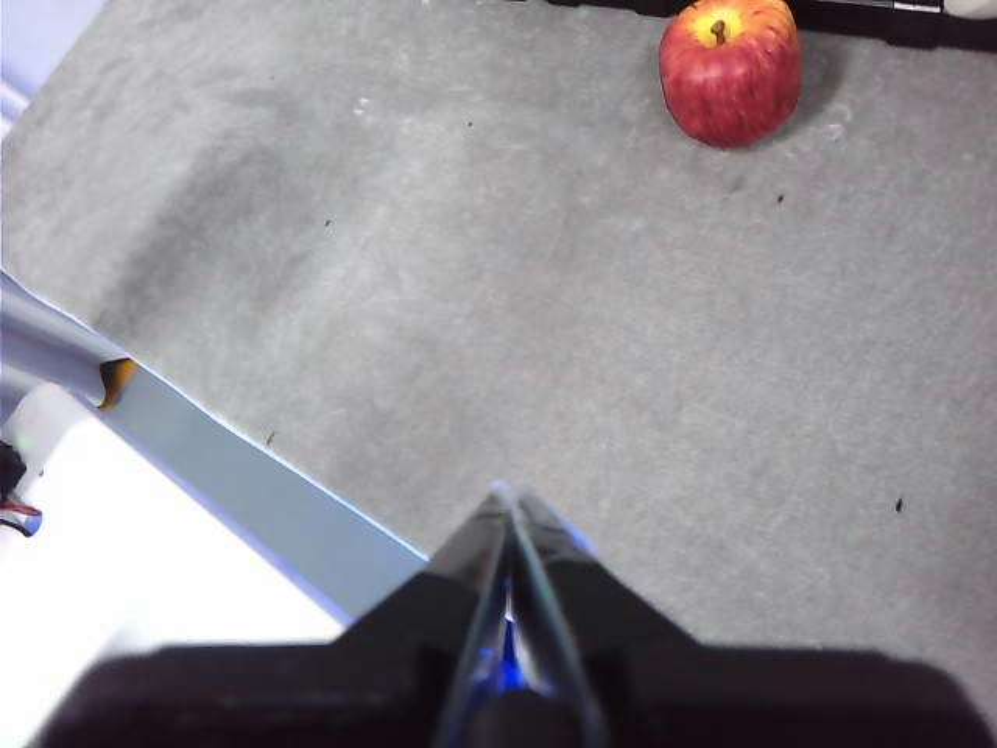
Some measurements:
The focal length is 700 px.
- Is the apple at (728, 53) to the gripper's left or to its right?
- right
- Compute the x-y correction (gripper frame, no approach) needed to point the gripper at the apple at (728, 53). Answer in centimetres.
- right: 10.5 centimetres, up: 9.2 centimetres
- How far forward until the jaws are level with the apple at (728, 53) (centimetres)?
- about 25.4 centimetres
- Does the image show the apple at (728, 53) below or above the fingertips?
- above
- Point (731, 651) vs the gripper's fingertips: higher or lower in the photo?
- lower
